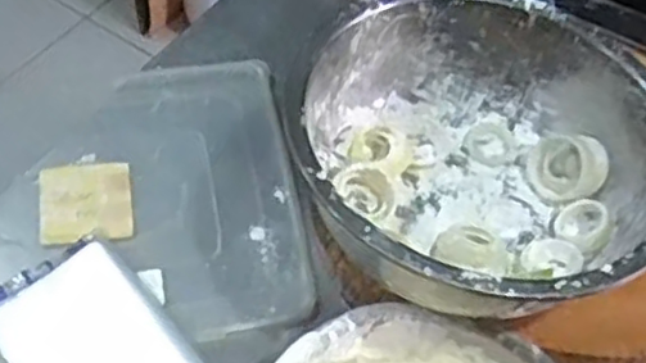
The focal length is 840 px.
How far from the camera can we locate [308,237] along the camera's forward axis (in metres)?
0.718

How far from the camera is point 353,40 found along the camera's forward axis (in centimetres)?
63.4

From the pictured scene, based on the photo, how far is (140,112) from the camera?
2.533 feet

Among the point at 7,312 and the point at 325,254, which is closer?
the point at 7,312

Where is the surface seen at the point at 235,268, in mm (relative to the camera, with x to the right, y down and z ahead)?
(-73, 73, 701)

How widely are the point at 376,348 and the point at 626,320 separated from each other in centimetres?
18.6

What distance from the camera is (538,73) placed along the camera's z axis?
691 mm

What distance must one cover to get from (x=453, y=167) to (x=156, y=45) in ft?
4.553

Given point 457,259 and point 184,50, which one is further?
point 184,50

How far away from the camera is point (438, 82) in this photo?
0.706 meters

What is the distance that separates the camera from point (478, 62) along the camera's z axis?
2.287ft

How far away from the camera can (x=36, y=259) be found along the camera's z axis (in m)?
0.683

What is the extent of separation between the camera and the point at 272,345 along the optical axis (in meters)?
0.662

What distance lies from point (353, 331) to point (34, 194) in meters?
0.314

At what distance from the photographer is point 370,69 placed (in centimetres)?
67.2

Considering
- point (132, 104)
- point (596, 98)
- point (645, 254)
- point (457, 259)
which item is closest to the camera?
point (645, 254)

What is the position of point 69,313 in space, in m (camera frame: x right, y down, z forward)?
(-0.196, 0.103, 0.642)

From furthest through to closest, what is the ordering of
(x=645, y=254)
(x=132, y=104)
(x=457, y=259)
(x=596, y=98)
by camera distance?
1. (x=132, y=104)
2. (x=596, y=98)
3. (x=457, y=259)
4. (x=645, y=254)

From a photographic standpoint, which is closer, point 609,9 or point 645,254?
point 645,254

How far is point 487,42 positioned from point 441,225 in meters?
0.158

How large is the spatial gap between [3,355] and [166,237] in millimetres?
161

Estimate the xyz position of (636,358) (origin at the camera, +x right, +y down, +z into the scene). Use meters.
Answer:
(0.224, 0.127, 0.604)

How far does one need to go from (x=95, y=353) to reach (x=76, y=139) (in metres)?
0.215
